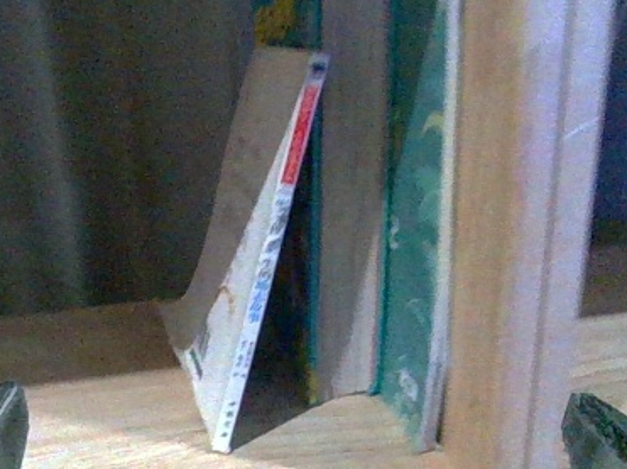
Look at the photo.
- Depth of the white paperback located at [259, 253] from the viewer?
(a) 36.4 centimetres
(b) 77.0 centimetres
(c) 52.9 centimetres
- a
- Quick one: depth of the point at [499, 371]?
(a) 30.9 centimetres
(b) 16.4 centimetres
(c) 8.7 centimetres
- a
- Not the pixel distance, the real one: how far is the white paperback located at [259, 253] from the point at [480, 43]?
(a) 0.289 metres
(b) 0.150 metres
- b
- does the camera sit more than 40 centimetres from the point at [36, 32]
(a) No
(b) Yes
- b
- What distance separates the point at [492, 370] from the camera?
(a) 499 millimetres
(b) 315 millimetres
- b
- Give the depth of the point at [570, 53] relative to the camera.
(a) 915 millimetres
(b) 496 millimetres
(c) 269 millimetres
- c
